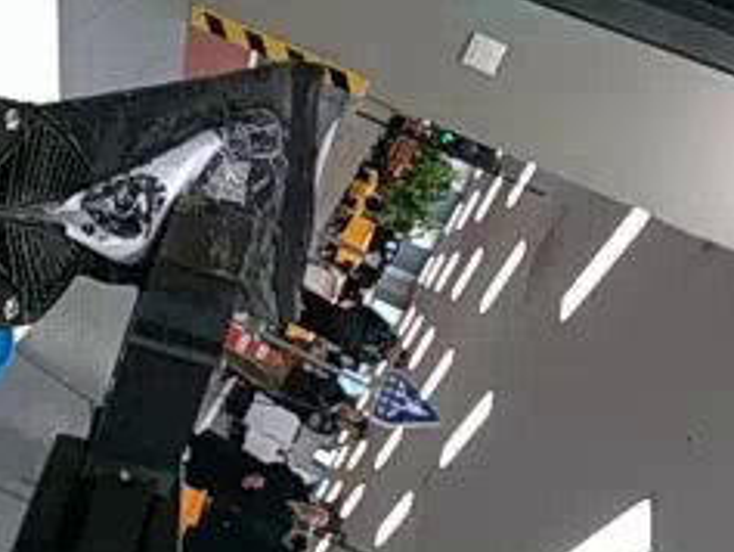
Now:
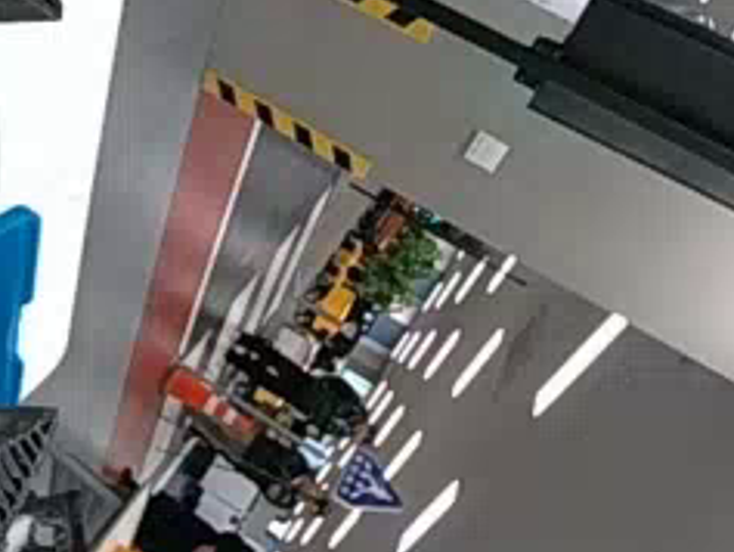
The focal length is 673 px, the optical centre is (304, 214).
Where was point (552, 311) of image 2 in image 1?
[573, 216]
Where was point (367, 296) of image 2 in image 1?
[387, 224]
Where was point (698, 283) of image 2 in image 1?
[713, 164]
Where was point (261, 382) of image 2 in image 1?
[292, 319]
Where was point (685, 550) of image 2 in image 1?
[717, 429]
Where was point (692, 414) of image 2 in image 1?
[717, 298]
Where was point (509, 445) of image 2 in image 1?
[539, 350]
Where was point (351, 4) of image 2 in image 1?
out of view
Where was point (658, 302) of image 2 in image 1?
[673, 188]
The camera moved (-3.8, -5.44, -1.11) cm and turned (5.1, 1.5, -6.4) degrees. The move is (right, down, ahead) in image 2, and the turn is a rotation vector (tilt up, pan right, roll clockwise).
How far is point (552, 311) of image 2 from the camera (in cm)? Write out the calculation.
Same point in image 1: (573, 216)
Lens distortion: small
Corrected for the turn = (573, 216) rotated by (-5.1, -1.5, 6.4) degrees = (549, 305)
Disparity in y = 305 - 311 = -6 px, too small to triangulate
Depth: about 613.7 cm
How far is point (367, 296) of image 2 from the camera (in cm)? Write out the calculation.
Same point in image 1: (387, 224)
Lens distortion: small
Corrected for the turn = (387, 224) rotated by (-5.1, -1.5, 6.4) degrees = (365, 292)
Disparity in y = 292 - 296 = -4 px, too small to triangulate
Depth: about 934.2 cm
